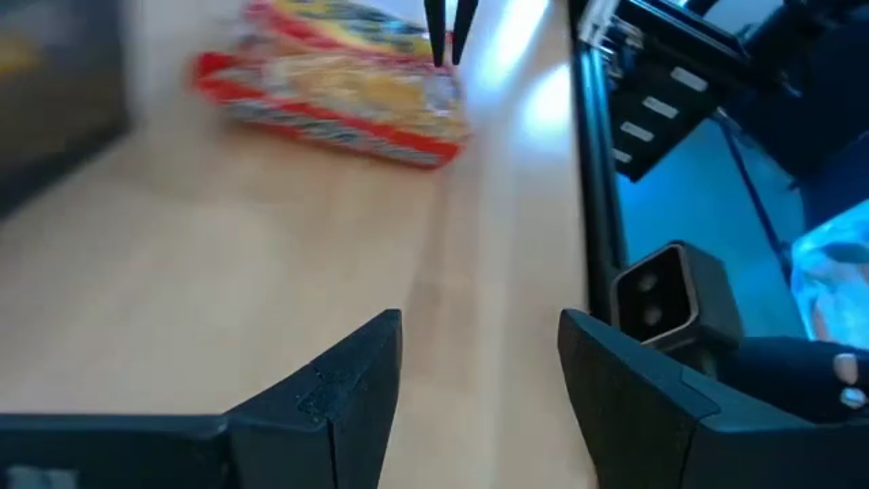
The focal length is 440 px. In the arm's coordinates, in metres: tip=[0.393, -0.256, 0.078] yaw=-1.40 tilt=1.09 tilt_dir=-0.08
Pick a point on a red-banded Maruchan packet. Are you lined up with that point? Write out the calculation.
Red-banded Maruchan packet: at (375, 106)
Where the gripper would land if lowered straight down: (380, 418)
Gap right in the picture ≈ -0.027 m
Gap up in the picture ≈ 0.139 m
Picture right, in the arm's axes = (cos(yaw), sin(yaw)) = (cos(-1.40), sin(-1.40)) = (0.170, -0.985)
Picture up, in the arm's axes = (-sin(yaw), cos(yaw)) = (0.985, 0.170)
Move = gap right × picture right + gap up × picture up = -0.027 × (0.170, -0.985) + 0.139 × (0.985, 0.170) = (0.132, 0.050) m
Goal = tip + move = (0.393, -0.256) + (0.132, 0.050) = (0.525, -0.206) m
Distance to move = √(0.132² + 0.050²) = 0.141 m
Lined up (within 0.02 m)? 0.141 ≥ 0.02, so no
